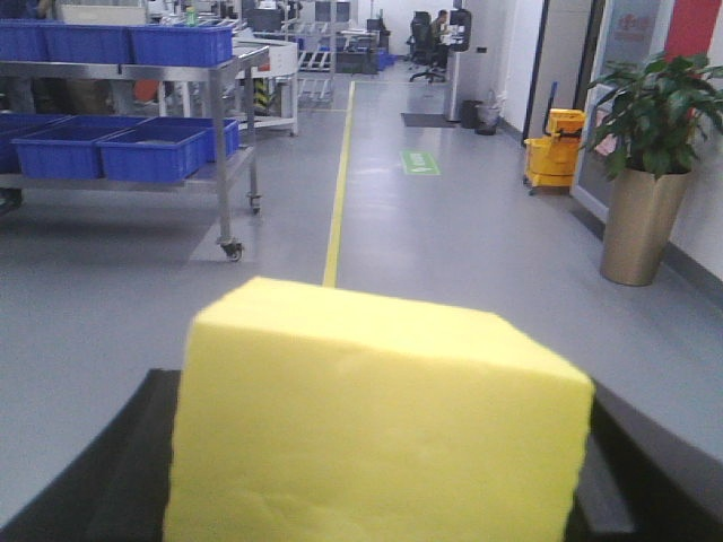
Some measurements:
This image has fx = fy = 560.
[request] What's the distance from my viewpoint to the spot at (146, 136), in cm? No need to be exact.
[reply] 253 centimeters
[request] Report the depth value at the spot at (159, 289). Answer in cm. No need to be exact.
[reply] 237 centimeters
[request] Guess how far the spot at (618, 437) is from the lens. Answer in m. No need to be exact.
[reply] 0.09 meters
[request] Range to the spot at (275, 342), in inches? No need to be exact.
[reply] 3 inches
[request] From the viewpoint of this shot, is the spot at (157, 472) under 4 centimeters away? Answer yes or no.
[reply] no
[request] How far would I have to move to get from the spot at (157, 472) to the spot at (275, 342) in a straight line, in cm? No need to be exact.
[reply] 3 centimeters
